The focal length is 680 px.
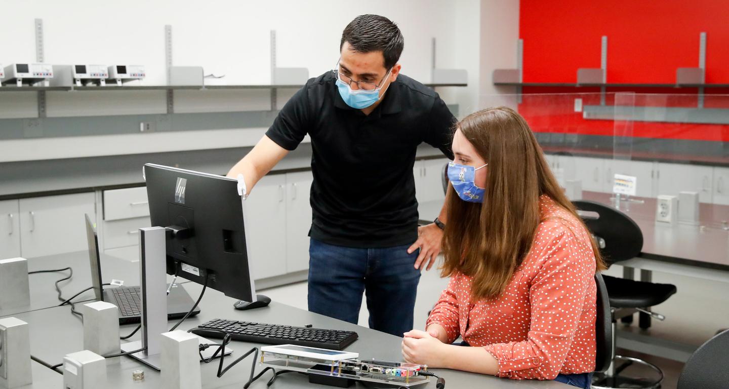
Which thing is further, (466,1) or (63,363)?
(466,1)

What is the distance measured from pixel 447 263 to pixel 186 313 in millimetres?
713

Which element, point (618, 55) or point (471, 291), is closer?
point (471, 291)

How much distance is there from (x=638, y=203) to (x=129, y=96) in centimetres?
311

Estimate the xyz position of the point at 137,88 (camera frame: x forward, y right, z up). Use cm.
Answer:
(416, -139, 65)

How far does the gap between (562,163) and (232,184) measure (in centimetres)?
317

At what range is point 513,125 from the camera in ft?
4.91

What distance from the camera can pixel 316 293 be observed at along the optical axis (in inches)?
81.3

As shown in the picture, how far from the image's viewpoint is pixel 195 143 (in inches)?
181

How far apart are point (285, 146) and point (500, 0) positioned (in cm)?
485

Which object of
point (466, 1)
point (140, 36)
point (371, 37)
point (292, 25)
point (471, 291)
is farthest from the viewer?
point (466, 1)

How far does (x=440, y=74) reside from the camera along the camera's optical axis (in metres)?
5.91

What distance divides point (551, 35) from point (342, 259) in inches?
196

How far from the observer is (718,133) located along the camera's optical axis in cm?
362

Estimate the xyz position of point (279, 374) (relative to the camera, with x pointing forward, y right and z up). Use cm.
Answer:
(143, -18, -38)

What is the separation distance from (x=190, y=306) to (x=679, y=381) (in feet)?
4.06

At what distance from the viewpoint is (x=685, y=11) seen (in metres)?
5.54

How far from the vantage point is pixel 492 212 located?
1.49 metres

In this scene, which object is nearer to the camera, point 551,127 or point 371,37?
point 371,37

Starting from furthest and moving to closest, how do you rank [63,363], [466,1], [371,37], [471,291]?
1. [466,1]
2. [371,37]
3. [471,291]
4. [63,363]

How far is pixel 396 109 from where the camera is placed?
6.68ft

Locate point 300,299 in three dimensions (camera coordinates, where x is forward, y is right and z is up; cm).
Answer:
(436, -41, -68)

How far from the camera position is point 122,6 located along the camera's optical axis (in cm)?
426
